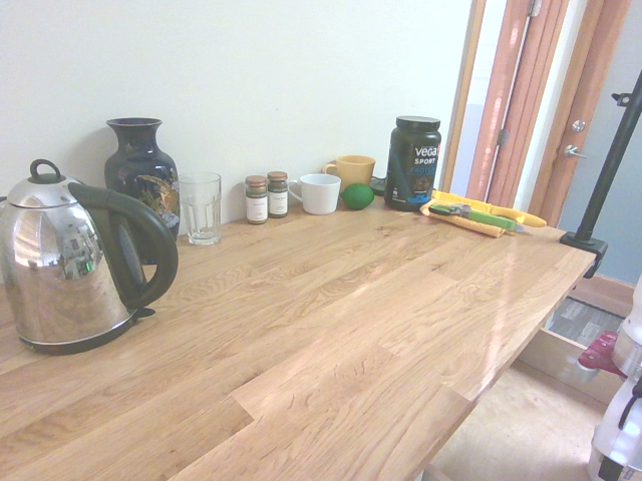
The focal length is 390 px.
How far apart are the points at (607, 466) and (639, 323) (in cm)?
21.9
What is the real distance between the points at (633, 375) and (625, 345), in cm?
3.4
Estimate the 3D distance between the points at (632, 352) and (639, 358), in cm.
0.9
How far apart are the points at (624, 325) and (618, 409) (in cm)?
10.2
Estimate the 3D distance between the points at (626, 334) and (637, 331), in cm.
1.5
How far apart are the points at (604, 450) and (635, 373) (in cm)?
9.5
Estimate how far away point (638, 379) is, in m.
0.451
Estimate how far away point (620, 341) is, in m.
0.475
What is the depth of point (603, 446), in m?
0.444
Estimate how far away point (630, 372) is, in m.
0.459
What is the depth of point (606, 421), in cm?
43.9
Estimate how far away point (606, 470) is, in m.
0.525
